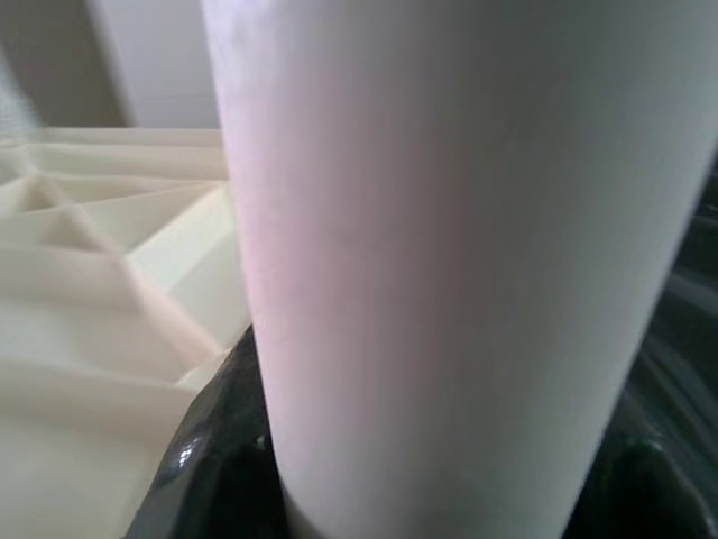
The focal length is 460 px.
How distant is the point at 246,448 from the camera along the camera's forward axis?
58mm

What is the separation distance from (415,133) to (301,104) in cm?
1.3

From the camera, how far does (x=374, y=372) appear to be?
0.058 m

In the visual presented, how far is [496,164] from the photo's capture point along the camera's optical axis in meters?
0.046

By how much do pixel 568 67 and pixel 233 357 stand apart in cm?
5.7

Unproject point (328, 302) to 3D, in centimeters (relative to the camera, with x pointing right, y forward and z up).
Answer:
(-0.4, 5.7, -0.5)

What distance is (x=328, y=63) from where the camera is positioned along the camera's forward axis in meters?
0.045

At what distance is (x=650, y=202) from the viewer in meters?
0.051

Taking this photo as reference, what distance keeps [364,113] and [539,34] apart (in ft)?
0.058

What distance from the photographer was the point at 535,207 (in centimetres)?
4.8

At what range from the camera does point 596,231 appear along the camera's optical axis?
0.051m

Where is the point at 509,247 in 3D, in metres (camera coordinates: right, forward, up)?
(0.017, 0.050, 0.002)

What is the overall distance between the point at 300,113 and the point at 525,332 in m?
0.037

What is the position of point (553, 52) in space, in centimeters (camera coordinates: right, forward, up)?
(1.8, 4.2, 2.0)

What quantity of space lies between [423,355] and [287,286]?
0.064 feet

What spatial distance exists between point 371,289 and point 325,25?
0.028 m

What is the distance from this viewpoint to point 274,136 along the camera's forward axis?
51 mm

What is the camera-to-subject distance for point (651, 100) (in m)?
0.045
